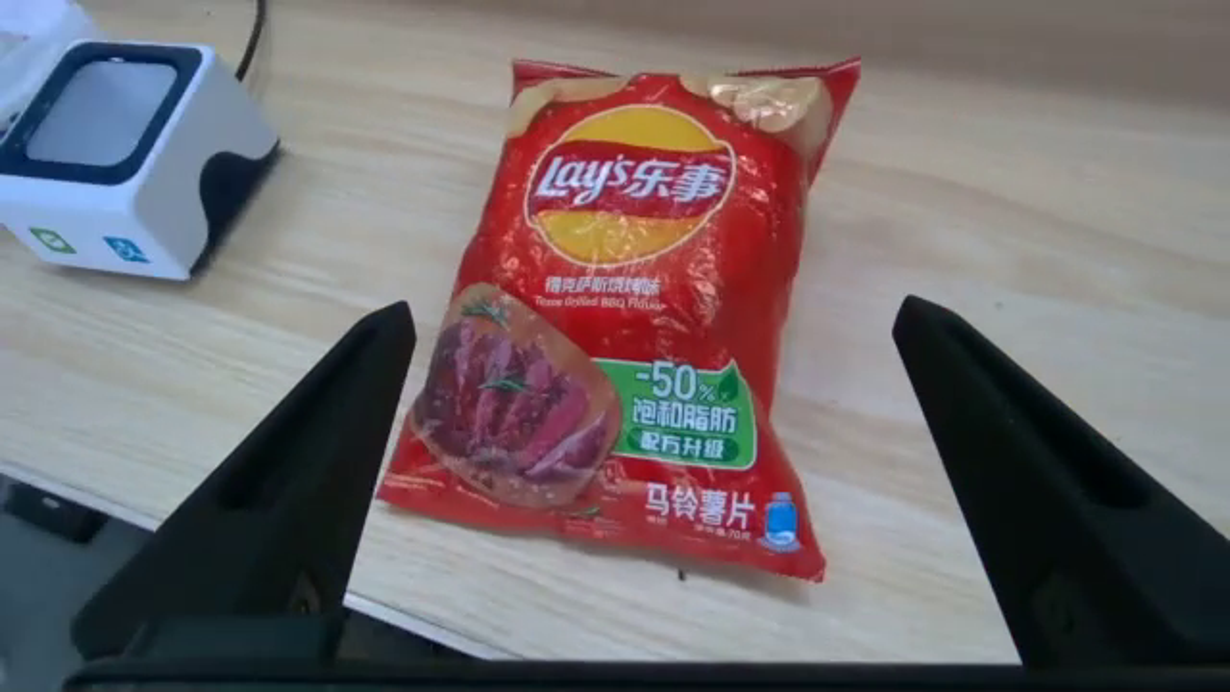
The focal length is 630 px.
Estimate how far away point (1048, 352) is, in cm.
29.3
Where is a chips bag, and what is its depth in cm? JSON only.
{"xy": [635, 306], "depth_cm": 23.6}
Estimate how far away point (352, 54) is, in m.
0.451
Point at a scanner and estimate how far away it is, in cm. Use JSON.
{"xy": [118, 133], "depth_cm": 32.9}
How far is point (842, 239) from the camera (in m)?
0.334
